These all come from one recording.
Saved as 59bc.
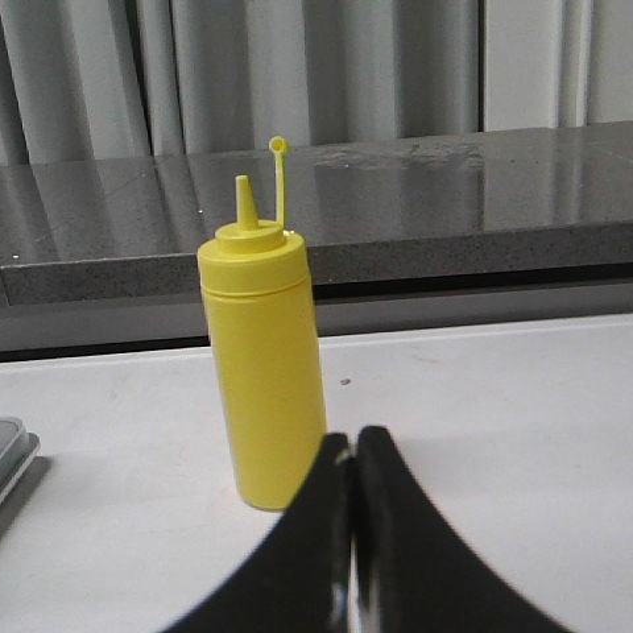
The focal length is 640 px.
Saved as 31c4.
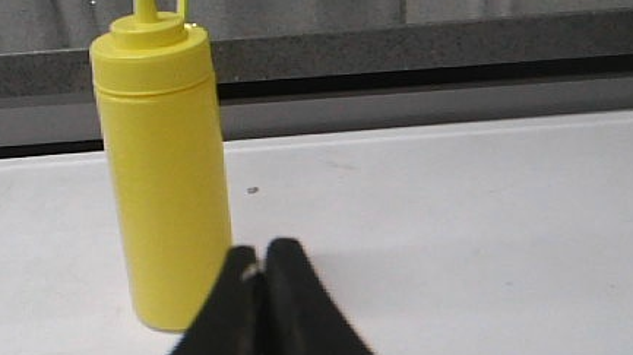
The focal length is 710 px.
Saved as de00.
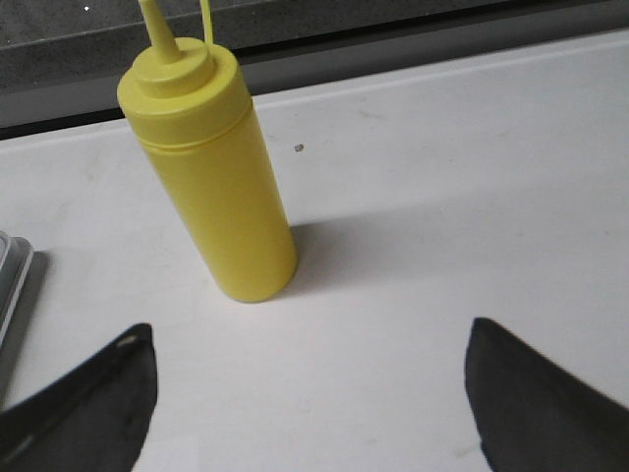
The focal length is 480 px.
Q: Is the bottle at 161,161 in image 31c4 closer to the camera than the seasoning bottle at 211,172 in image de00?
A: Nope
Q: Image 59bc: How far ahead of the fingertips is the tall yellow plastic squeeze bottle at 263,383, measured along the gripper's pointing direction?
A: 22 centimetres
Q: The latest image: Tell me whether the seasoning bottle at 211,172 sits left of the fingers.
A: Yep
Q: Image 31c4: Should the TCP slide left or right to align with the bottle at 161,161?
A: Left
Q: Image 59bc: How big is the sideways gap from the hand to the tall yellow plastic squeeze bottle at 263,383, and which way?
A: 5 centimetres left
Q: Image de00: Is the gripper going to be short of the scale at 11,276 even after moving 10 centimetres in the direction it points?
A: Yep
